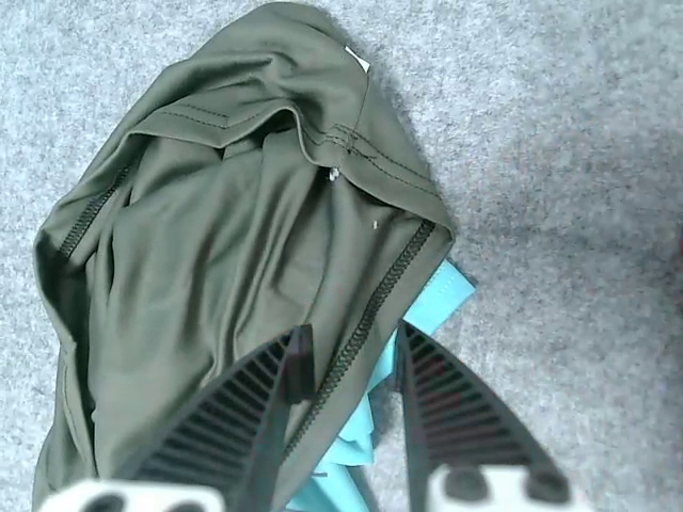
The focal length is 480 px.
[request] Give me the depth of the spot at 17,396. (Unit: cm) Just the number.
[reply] 26.7
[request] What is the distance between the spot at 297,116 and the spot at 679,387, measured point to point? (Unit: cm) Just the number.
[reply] 19.2
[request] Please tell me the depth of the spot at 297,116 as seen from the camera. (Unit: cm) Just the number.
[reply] 19.5
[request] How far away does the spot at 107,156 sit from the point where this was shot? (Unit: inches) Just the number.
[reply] 8.9
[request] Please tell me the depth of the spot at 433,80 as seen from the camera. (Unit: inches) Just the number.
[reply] 8.8
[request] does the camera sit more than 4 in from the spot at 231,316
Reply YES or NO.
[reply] YES
